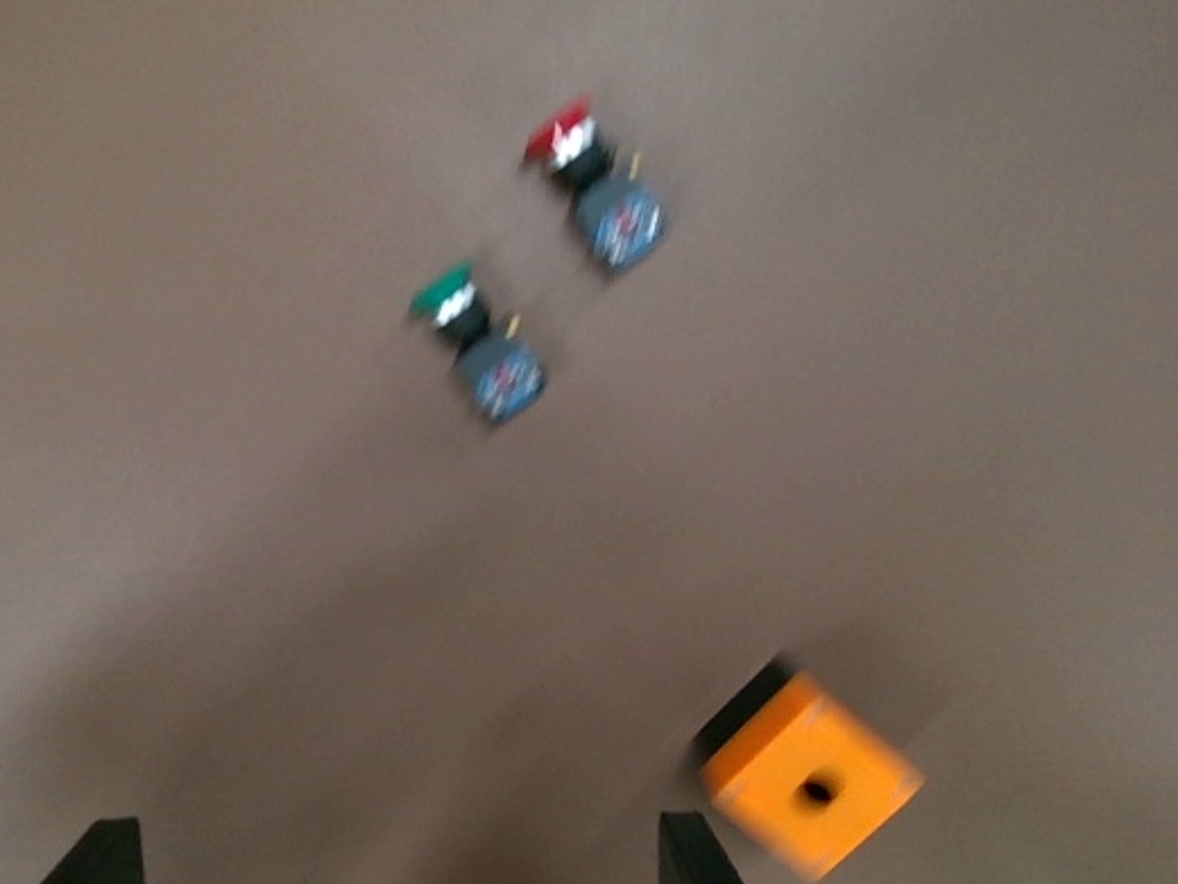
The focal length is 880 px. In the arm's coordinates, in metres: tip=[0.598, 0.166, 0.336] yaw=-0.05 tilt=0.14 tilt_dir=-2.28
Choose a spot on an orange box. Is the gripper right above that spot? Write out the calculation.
Orange box: pixel (796, 767)
Where the gripper would land: (489, 478)
Error right in the picture: about 0.165 m
Error up in the picture: about -0.144 m
Picture right, in the arm's axes = (cos(yaw), sin(yaw)) = (cos(-0.05), sin(-0.05)) = (0.999, -0.050)
Picture up, in the arm's axes = (-sin(yaw), cos(yaw)) = (0.050, 0.999)
Move = error right * picture right + error up * picture up = 0.165 * (0.999, -0.050) + (-0.144) * (0.050, 0.999) = (0.158, -0.152) m
New position = tip + move = (0.598, 0.166) + (0.158, -0.152) = (0.756, 0.014) m
Distance to move = sqrt(0.158^2 + (-0.152)^2) = 0.219 m
Lined up (within 0.02 m)? 0.219 >= 0.02, so no
